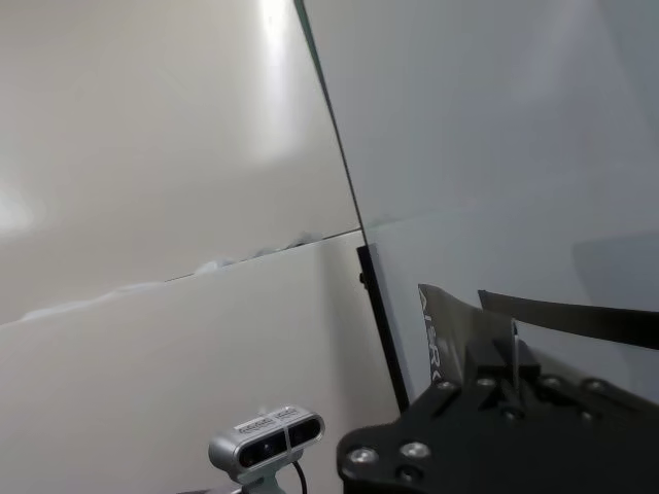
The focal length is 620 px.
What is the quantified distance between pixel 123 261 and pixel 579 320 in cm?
112.5

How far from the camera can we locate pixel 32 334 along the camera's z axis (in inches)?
44.60

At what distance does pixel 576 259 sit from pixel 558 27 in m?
0.111

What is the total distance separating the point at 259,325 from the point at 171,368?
17.3 centimetres

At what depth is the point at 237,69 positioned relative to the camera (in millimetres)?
1372

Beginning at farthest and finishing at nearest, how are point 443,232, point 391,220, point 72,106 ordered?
point 72,106 > point 391,220 > point 443,232

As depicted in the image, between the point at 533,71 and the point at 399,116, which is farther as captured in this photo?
the point at 399,116

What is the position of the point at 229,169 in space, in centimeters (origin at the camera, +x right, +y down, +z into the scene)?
(-23.2, -18.3, 132.4)

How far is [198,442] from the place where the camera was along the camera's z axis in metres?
1.092

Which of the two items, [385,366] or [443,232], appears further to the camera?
[385,366]

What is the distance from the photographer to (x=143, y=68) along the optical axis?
1372 mm

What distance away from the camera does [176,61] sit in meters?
1.375

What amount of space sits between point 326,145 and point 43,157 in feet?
1.980

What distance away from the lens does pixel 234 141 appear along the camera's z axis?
52.64 inches

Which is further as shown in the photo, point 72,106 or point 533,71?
point 72,106

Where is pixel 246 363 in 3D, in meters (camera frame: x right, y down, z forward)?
(-0.165, 0.194, 1.117)

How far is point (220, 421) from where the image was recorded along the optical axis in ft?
3.603

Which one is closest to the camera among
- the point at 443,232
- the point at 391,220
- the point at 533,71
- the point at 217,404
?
the point at 533,71

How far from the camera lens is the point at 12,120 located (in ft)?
4.452

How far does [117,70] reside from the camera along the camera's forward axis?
1372mm

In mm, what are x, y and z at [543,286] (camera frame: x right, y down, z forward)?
(116, 18, 355)

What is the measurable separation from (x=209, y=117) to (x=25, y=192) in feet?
1.369

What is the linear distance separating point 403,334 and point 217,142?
0.665 meters
